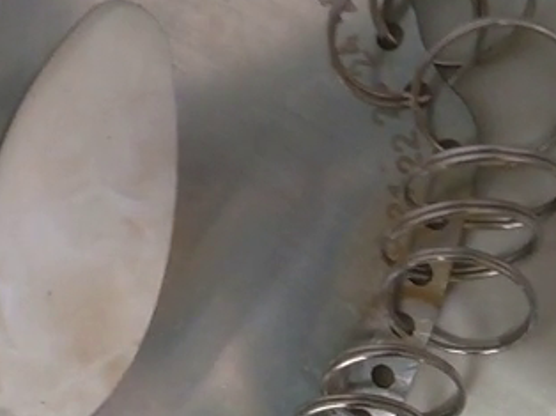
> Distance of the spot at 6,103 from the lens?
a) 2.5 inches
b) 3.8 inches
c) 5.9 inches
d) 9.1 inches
c) 5.9 inches
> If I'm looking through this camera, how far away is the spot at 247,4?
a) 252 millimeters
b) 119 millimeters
b) 119 millimeters
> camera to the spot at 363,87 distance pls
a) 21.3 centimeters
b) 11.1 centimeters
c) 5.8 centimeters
b) 11.1 centimeters
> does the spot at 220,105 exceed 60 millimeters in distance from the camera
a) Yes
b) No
a) Yes
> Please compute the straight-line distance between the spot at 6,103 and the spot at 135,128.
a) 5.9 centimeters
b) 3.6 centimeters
b) 3.6 centimeters
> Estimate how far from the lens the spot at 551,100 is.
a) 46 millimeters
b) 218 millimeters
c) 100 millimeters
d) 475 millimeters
c) 100 millimeters
